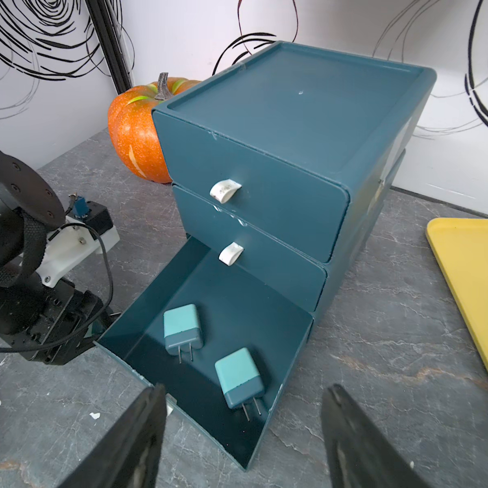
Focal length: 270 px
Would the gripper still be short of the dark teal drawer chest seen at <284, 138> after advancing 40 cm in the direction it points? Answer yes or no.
No
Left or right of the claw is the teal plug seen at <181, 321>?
Left
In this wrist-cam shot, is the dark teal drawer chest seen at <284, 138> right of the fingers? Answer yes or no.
Yes
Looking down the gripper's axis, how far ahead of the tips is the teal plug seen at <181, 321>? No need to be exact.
19 cm
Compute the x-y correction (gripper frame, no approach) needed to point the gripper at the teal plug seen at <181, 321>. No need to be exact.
Left 7 cm, down 14 cm
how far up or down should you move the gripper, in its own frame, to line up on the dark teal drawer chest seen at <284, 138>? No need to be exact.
Up 6 cm
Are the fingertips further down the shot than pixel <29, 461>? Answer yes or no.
No
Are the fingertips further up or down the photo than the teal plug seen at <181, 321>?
Down
